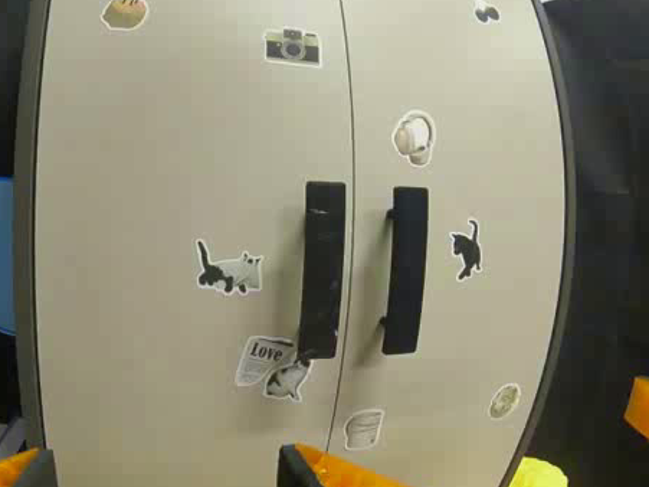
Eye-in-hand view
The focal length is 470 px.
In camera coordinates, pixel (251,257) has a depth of 13.8in.
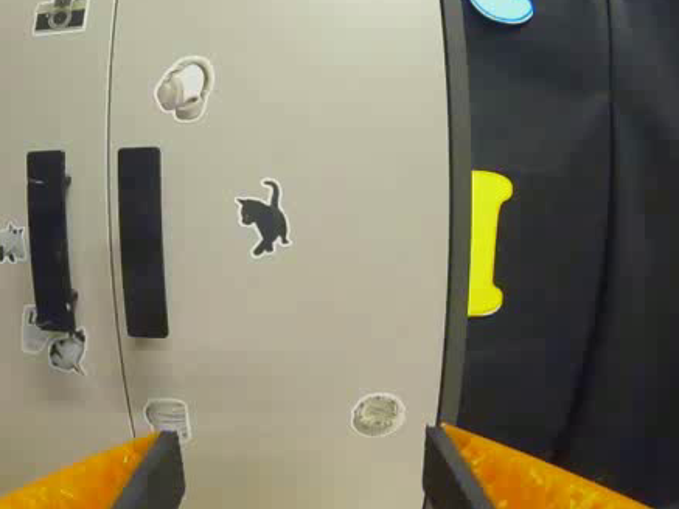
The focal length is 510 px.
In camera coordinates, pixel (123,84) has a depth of 12.3in.
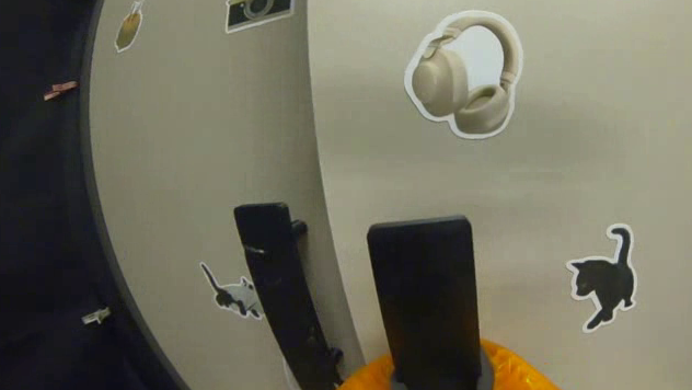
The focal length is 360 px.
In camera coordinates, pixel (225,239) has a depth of 10.1in.
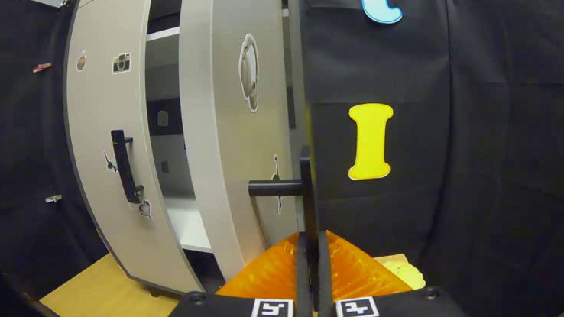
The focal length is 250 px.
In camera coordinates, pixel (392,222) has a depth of 34.2in.
